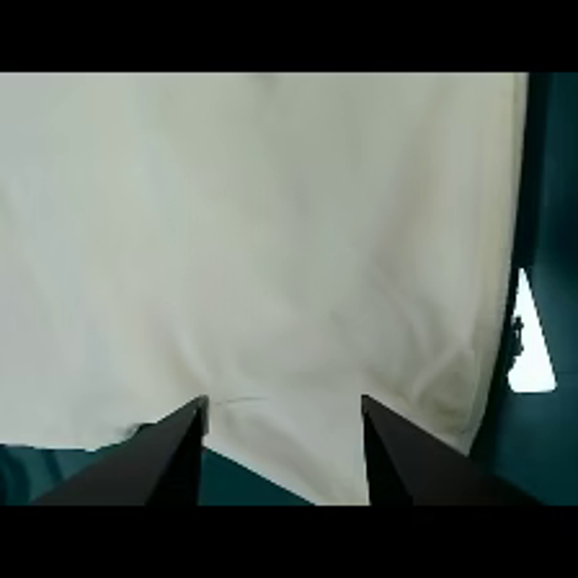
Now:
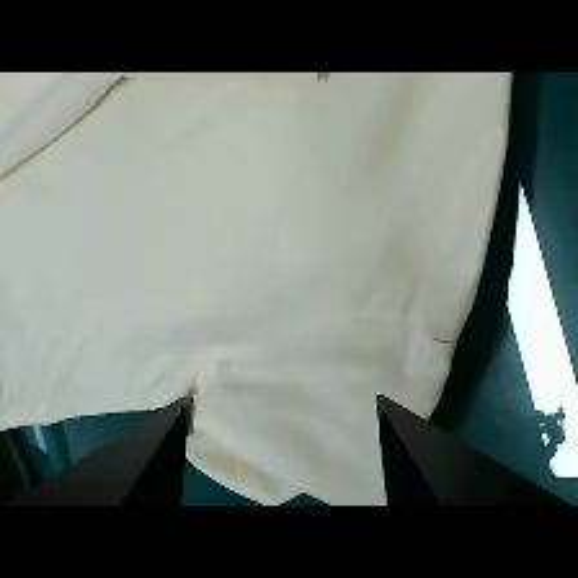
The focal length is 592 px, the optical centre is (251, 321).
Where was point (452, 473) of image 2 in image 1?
on the gripper
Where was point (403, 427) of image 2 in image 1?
on the gripper
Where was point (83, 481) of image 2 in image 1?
on the gripper
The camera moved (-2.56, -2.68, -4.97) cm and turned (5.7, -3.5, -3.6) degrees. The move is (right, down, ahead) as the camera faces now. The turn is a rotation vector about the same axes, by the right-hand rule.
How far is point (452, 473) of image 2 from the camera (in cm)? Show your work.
Same point in image 1: it moves with the camera, so can't triangulate
Estimated depth: about 11.4 cm
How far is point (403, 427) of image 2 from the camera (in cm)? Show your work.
Same point in image 1: it moves with the camera, so can't triangulate
Estimated depth: about 14.1 cm
